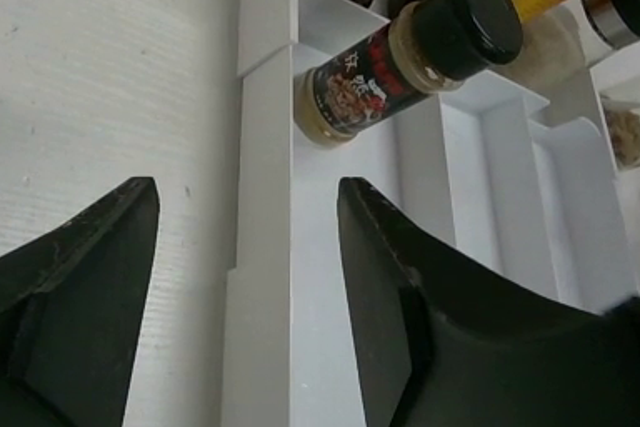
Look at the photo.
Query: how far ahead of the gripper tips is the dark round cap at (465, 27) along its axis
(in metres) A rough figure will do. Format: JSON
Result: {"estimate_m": 0.10}
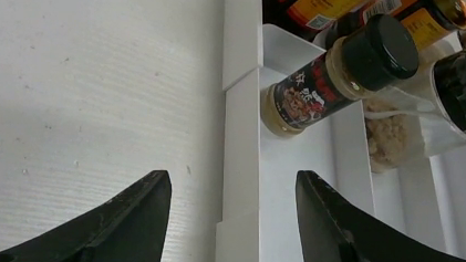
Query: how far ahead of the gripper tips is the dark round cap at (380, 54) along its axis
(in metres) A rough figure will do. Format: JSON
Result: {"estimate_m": 0.09}
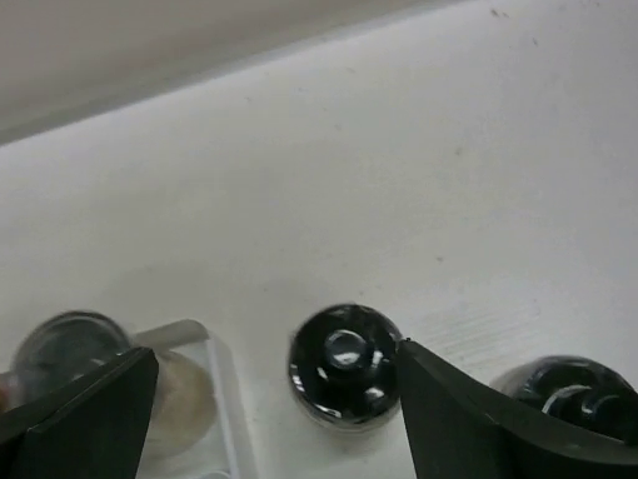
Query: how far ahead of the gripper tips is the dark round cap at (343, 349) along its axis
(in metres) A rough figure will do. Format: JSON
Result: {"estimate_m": 0.04}
